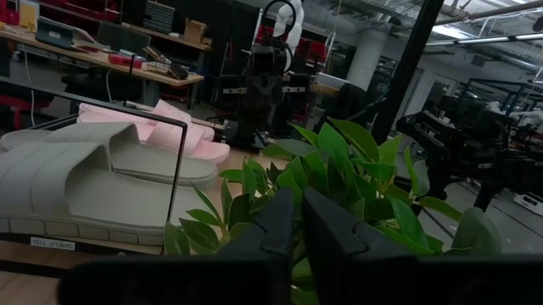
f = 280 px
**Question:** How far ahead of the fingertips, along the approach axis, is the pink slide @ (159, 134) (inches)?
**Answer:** 13 inches

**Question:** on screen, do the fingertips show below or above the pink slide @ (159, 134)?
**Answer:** below

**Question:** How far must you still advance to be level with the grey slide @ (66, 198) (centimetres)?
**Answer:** 13 centimetres

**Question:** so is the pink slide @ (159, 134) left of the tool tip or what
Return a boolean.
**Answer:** true

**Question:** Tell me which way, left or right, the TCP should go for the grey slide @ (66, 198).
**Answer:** left

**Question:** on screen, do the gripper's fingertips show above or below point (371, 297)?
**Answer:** above

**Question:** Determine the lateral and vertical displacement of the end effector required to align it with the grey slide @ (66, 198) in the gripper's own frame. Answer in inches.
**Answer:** 8 inches left, 3 inches down

